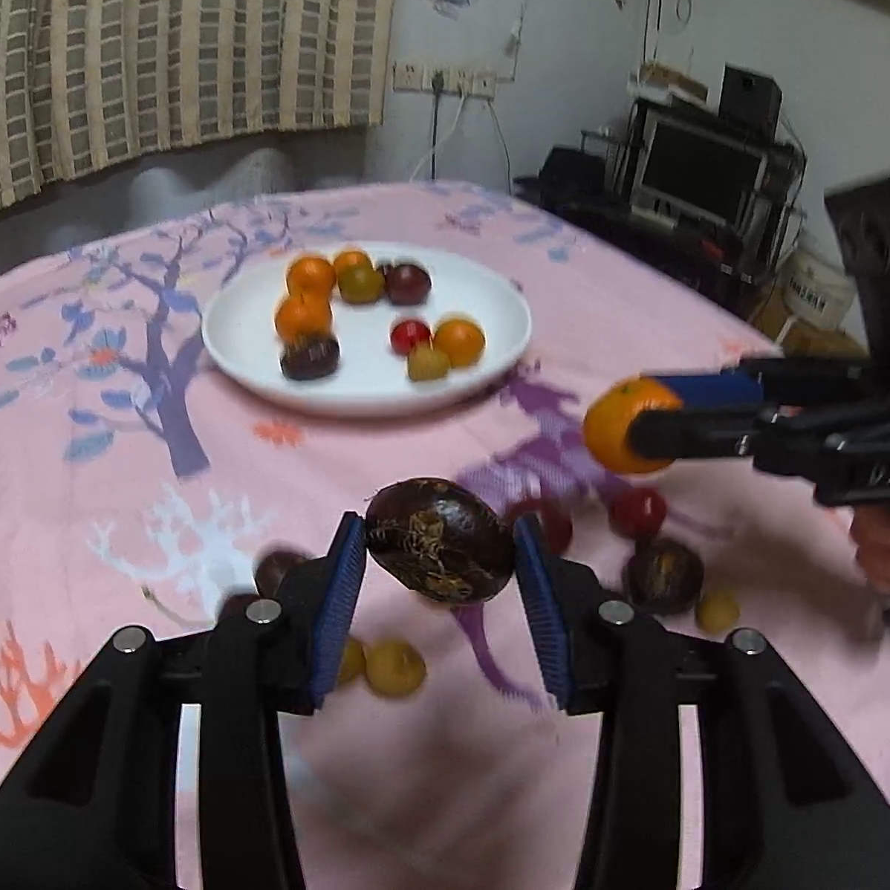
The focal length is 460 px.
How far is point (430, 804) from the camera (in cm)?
12.6
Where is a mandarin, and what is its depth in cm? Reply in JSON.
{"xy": [615, 436], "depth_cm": 15.5}
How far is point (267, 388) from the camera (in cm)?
25.4
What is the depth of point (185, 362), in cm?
30.9
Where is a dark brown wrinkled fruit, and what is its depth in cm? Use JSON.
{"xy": [440, 538], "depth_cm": 10.5}
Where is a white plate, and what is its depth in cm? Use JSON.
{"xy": [496, 295], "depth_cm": 39.3}
